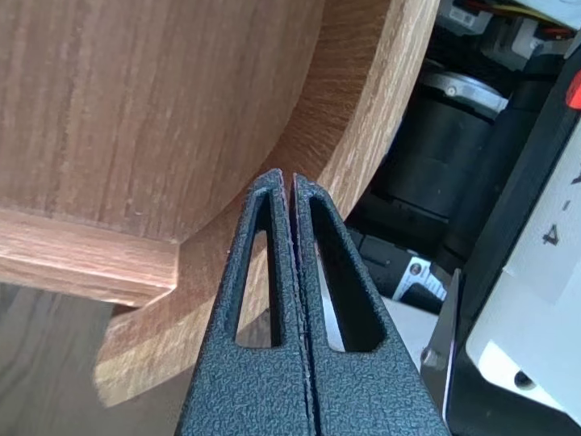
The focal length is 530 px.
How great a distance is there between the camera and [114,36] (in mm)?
259

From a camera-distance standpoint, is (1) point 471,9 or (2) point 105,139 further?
(1) point 471,9

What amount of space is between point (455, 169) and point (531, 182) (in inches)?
12.40

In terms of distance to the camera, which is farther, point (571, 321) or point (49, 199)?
point (49, 199)

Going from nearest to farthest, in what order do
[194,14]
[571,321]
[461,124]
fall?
[571,321] → [194,14] → [461,124]

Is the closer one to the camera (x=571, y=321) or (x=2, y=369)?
(x=571, y=321)

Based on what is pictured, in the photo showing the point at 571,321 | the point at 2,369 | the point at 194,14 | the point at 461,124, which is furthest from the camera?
the point at 2,369

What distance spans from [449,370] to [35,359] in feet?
2.304

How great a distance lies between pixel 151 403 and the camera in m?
0.826

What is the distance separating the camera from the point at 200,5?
26.4 centimetres

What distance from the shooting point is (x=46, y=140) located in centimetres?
26.1

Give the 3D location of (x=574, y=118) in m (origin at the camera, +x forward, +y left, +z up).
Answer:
(0.262, -0.135, 0.048)

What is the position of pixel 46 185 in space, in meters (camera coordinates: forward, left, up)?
(0.265, 0.128, 0.017)

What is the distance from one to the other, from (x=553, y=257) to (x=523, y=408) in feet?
0.261

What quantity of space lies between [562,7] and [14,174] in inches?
19.73

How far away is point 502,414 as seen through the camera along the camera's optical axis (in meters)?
0.265

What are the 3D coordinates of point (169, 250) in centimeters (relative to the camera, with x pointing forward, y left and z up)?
(27.0, 6.4, -1.7)

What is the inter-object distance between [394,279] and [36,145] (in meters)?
0.433

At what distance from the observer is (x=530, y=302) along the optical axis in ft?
0.800

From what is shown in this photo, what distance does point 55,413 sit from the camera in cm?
80.3

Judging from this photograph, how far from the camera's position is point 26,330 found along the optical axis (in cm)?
76.2

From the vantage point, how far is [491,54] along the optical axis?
0.599 metres

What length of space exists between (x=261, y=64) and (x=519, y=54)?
1.345 ft
